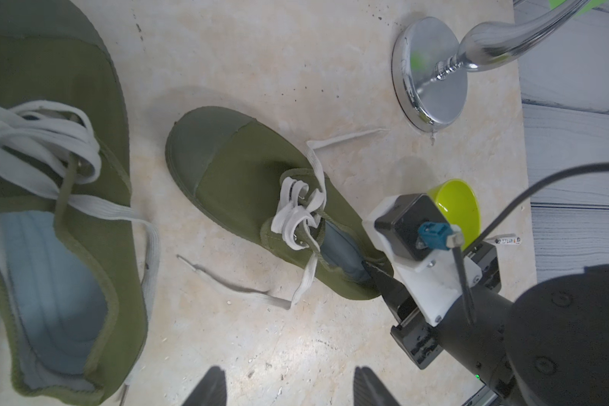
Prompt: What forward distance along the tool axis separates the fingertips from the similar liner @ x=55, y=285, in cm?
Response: 8

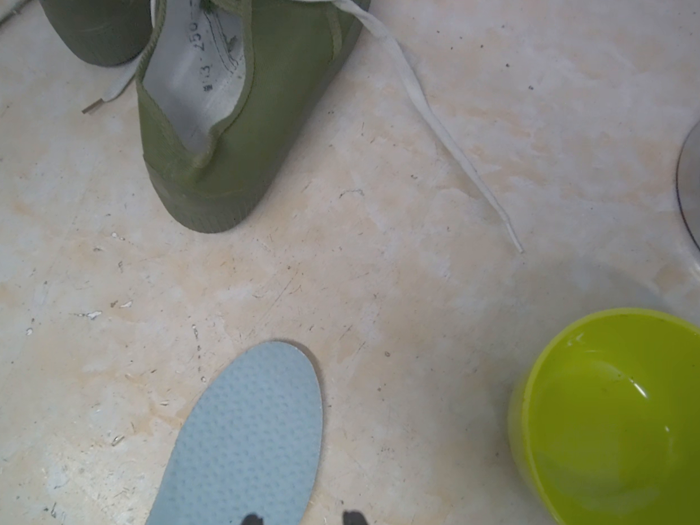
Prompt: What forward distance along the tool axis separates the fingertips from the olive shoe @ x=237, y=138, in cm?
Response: 16

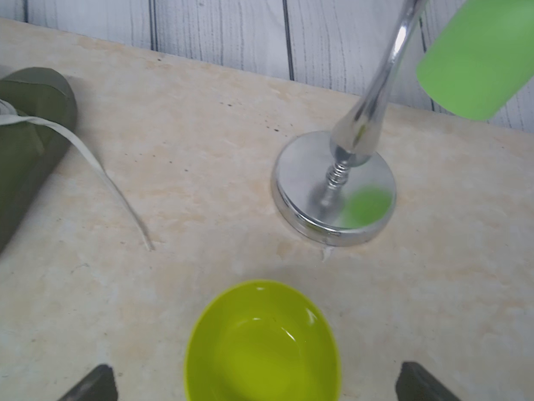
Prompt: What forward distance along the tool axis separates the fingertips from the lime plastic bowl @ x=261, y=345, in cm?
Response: 11

